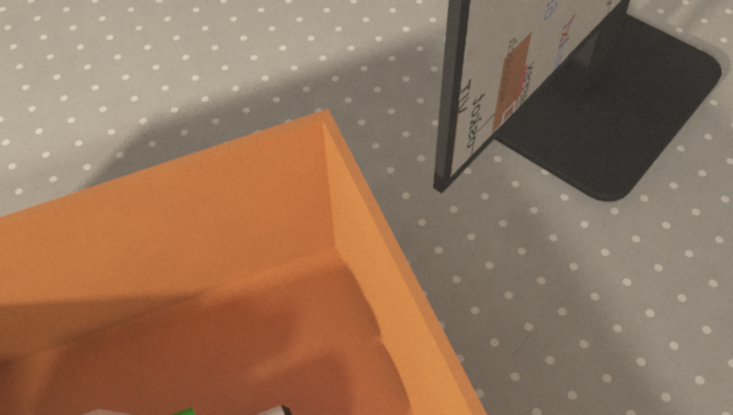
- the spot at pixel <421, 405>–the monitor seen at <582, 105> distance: 350 millimeters
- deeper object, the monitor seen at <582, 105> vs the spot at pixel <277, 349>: the monitor seen at <582, 105>
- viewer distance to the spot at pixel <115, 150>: 749 millimeters
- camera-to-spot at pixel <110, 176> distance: 732 millimeters
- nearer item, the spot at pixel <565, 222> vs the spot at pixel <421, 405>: the spot at pixel <421, 405>
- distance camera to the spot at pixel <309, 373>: 618 millimeters
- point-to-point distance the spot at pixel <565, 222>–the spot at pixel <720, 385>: 179 millimeters
